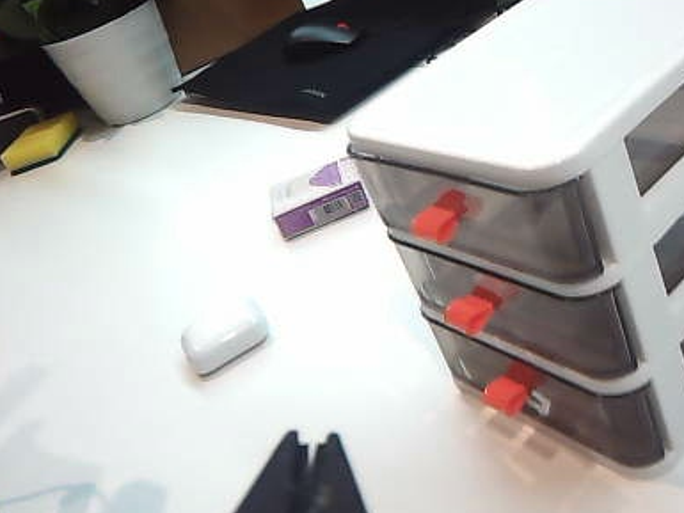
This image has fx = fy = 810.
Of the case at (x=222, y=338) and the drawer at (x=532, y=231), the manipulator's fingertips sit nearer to the drawer.
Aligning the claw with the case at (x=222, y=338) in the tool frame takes 10.4 cm left and 28.7 cm down.
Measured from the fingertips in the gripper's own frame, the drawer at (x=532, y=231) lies 5.8 cm right, 10.0 cm down and 17.9 cm forward.
